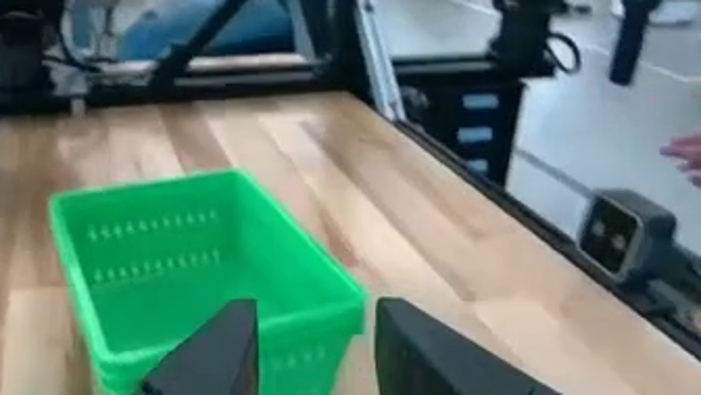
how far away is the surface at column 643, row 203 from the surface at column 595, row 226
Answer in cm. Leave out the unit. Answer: 3.2
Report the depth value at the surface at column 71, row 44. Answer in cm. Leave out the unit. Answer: 70.9
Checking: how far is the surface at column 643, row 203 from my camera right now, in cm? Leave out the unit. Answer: 43.7
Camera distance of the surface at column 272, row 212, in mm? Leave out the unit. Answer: 352
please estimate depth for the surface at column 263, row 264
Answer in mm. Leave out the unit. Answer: 377
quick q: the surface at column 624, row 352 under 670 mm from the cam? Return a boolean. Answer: true
